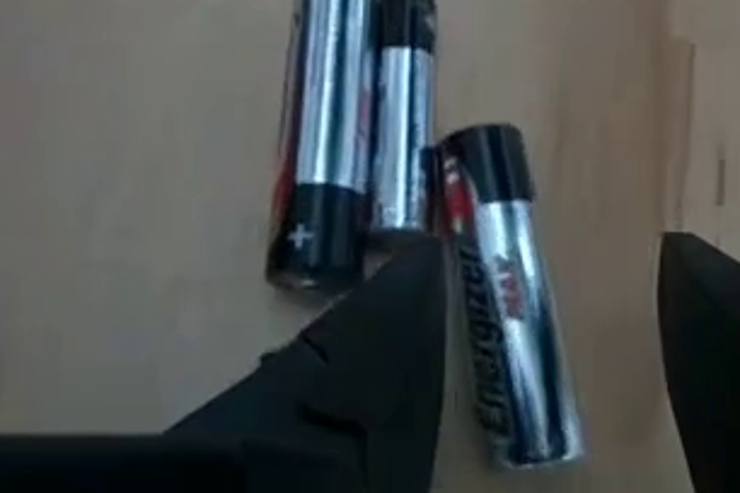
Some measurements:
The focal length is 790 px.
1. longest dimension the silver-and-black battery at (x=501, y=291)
Around 49 mm, longest side.
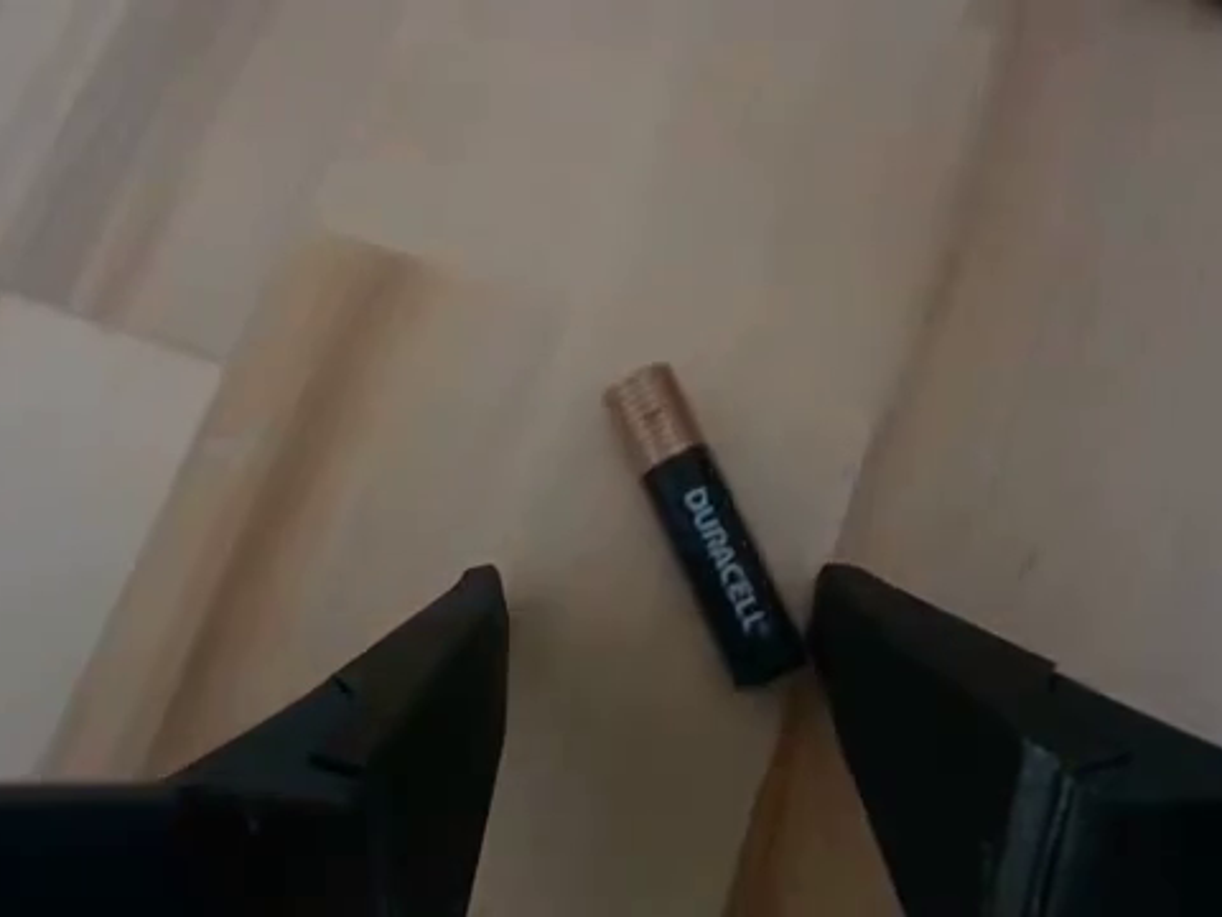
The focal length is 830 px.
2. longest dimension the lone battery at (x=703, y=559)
Around 45 mm, longest side.
